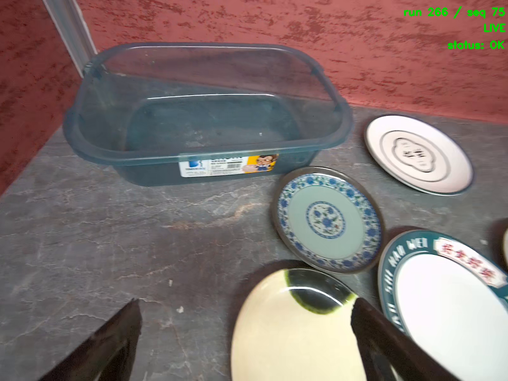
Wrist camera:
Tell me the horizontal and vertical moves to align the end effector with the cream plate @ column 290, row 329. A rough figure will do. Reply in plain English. 5 centimetres right and 13 centimetres down.
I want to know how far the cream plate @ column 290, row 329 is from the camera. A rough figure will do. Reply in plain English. I'd say 22 centimetres.
